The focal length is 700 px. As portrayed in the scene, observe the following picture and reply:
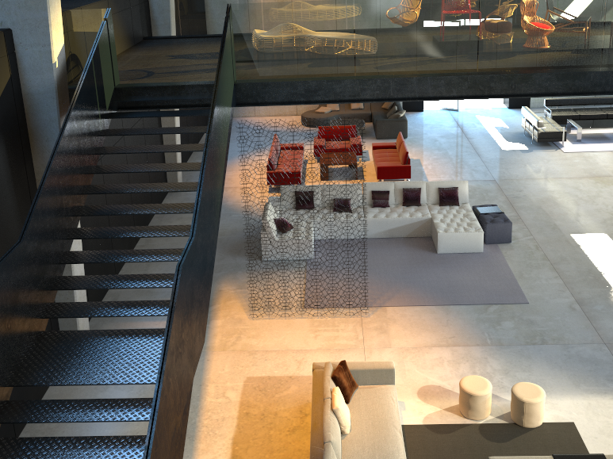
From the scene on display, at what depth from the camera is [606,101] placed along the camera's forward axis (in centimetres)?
2051

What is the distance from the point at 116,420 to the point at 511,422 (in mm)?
4906

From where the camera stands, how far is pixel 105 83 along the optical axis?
948 cm

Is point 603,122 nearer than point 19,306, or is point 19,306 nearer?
point 19,306

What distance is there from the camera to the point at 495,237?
13383 mm

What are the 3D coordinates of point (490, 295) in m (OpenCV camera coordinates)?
(3.03, 1.07, 11.71)

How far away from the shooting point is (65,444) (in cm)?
650

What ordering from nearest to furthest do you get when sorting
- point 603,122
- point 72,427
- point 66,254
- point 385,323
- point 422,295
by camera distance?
point 66,254 < point 72,427 < point 385,323 < point 422,295 < point 603,122

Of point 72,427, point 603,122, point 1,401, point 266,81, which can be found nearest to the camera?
point 1,401

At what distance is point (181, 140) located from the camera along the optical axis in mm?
18231

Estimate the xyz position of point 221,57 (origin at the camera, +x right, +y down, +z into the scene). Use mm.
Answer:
(-1100, -2216, 8800)

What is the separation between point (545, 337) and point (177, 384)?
636 centimetres

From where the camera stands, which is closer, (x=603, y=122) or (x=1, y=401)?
(x=1, y=401)

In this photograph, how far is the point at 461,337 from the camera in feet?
35.0

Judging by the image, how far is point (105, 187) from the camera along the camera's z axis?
8813 mm

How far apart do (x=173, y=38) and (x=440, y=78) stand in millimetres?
6985

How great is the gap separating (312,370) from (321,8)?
19860 millimetres

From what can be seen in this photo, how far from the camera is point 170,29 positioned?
28.0m

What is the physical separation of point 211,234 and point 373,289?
4.80 metres

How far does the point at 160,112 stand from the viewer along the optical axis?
9.69 m

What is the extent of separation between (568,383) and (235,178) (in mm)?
10065

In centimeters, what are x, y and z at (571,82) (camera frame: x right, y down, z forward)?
(378, -208, 973)

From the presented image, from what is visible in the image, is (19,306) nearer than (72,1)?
Yes
